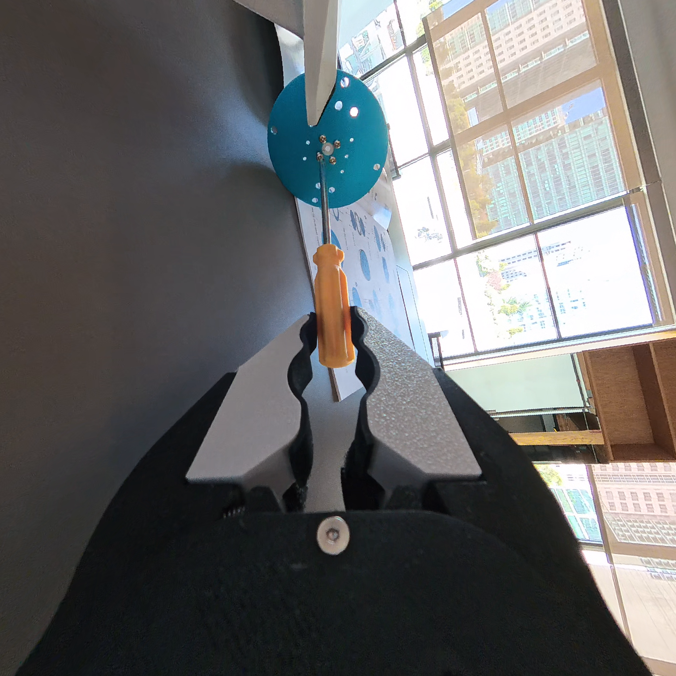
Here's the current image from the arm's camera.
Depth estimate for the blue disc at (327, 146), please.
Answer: I'd say 19.0 centimeters.
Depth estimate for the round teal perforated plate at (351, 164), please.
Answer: I'd say 19.9 centimeters.
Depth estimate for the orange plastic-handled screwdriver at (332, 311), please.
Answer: I'd say 14.1 centimeters.
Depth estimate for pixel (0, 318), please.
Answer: I'd say 7.2 centimeters.
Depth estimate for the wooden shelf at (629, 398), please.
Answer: I'd say 250.3 centimeters.
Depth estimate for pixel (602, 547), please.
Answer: I'd say 290.4 centimeters.
